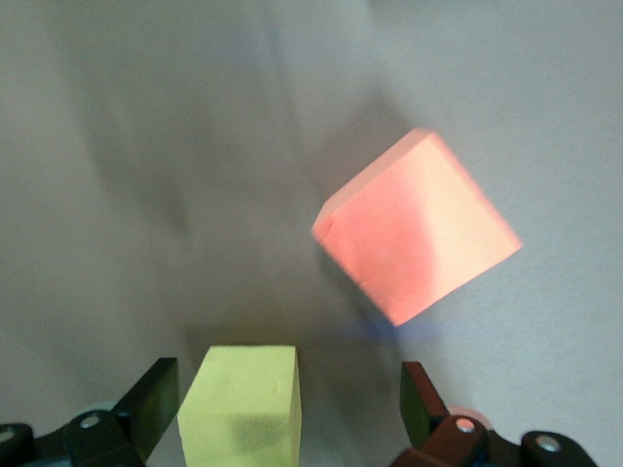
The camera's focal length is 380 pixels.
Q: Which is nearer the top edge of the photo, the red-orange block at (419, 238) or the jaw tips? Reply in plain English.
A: The red-orange block at (419, 238) is closer to the top edge than the jaw tips.
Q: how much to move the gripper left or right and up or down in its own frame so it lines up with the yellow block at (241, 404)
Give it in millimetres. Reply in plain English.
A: The sideways and vertical offset from the gripper's axis to the yellow block at (241, 404) is 26 mm to the left and 23 mm down.
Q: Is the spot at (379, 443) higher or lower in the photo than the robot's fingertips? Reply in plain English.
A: In the photo, the spot at (379, 443) appears lower than the robot's fingertips.
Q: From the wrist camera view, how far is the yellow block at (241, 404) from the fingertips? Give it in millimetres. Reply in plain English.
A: The distance separating the yellow block at (241, 404) from the fingertips is 41 mm.
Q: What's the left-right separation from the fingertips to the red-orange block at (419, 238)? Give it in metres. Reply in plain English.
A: To line the gripper up with the red-orange block at (419, 238), it needs to move 0.054 m to the right.
